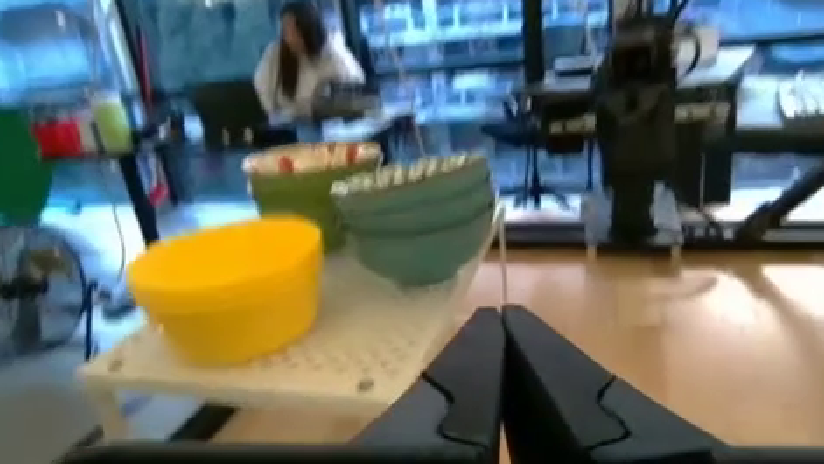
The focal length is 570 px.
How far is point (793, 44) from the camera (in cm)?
280.9
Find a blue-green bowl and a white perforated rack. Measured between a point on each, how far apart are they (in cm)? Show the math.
Blue-green bowl: at (415, 258), depth ≈ 37.9 cm
White perforated rack: at (384, 328), depth ≈ 36.4 cm
Offset in the image plane ≈ 4.8 cm
Depth offset = 37.9 - 36.4 = 1.5 cm
Straight-line distance = √(offset in the image plane² + depth offset²) = √(4.8² + 1.5²) = 5.0 cm
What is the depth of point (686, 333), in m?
0.571
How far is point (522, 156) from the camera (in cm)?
316.9
